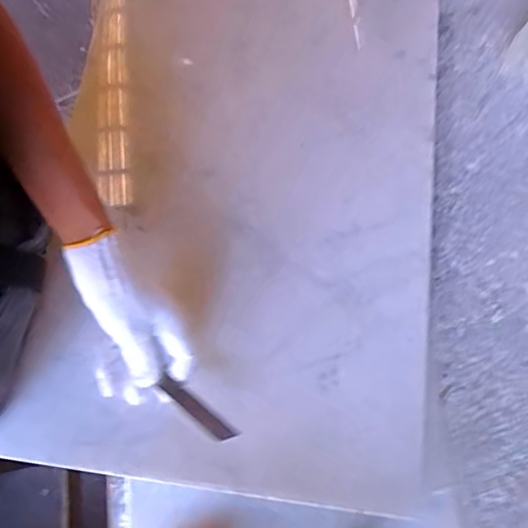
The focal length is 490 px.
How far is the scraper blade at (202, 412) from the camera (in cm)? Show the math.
Opposite edges: (160, 378), (230, 439)
Physical size ≈ 8.1 cm
Size in the image = √((230 - 160)² + (439 - 378)²) = 93 px
Distance = focal length × physical size / size in the image = 490 × 8.1 / 93 = 42.7 cm
